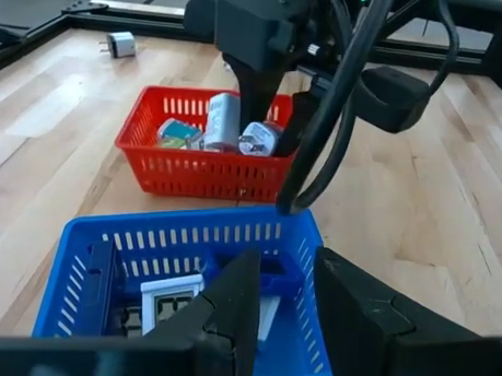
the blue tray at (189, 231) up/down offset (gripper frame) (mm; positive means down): 43
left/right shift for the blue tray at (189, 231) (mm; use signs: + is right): -54
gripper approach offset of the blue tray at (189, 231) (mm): 114
